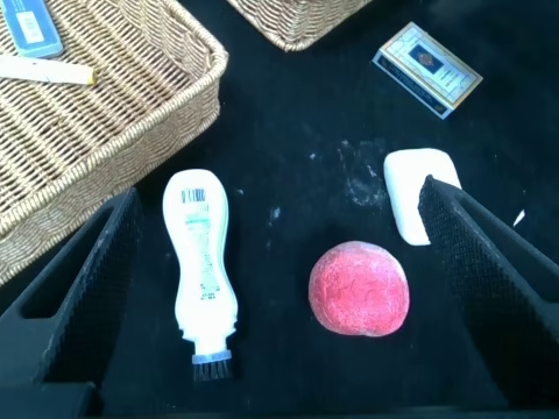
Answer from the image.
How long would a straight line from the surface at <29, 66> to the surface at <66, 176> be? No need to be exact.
14 cm
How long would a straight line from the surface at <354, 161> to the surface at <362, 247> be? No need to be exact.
12 cm
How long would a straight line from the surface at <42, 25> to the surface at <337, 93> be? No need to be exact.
28 cm
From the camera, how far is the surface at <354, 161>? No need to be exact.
36 cm
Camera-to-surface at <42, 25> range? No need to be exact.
31 cm
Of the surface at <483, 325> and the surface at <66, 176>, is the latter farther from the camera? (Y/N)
Y
